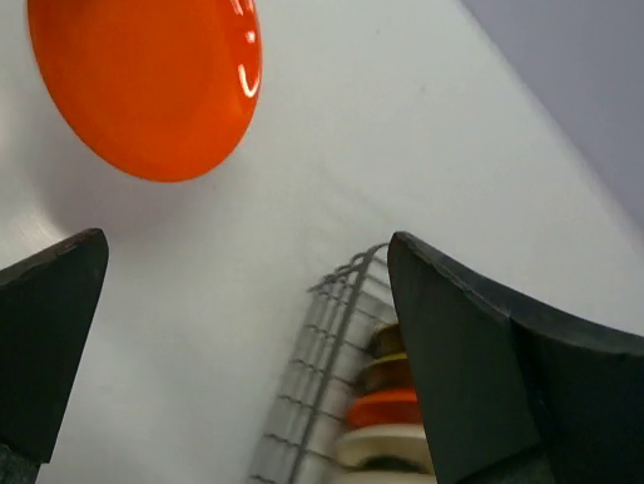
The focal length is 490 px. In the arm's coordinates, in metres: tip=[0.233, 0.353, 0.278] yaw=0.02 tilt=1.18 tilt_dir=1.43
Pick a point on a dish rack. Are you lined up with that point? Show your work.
Dish rack: pixel (351, 301)
Where the gripper would land if it went straight down: (132, 289)
Error right in the image ≈ 0.186 m
Error up in the image ≈ -0.006 m
Image right, in the arm's axes = (cos(yaw), sin(yaw)) = (cos(0.02), sin(0.02)) = (1.000, 0.020)
Image up, in the arm's axes = (-sin(yaw), cos(yaw)) = (-0.020, 1.000)
Move = error right · image right + error up · image up = 0.186 · (1.000, 0.020) + (-0.006) · (-0.020, 1.000) = (0.186, -0.002) m
Goal = tip + move = (0.233, 0.353) + (0.186, -0.002) = (0.419, 0.351) m
Length of the move = √(0.186² + (-0.002)²) = 0.186 m
Lined up (within 0.02 m)? 0.186 ≥ 0.02, so no
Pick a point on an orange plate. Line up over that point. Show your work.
Orange plate: pixel (148, 45)
Where the gripper would land if it went straight down: (132, 289)
Error right in the image ≈ -0.020 m, ignoring height (the point only appears right of the landing spot because of the viewpoint)
Error up in the image ≈ 0.125 m
Image right, in the arm's axes = (cos(yaw), sin(yaw)) = (cos(0.02), sin(0.02)) = (1.000, 0.020)
Image up, in the arm's axes = (-sin(yaw), cos(yaw)) = (-0.020, 1.000)
Move = error right · image right + error up · image up = -0.020 · (1.000, 0.020) + 0.125 · (-0.020, 1.000) = (-0.022, 0.125) m
Goal = tip + move = (0.233, 0.353) + (-0.022, 0.125) = (0.211, 0.478) m
Length of the move = √((-0.022)² + 0.125²) = 0.127 m
Lined up to begin with (within 0.02 m)? 0.127 ≥ 0.02, so no
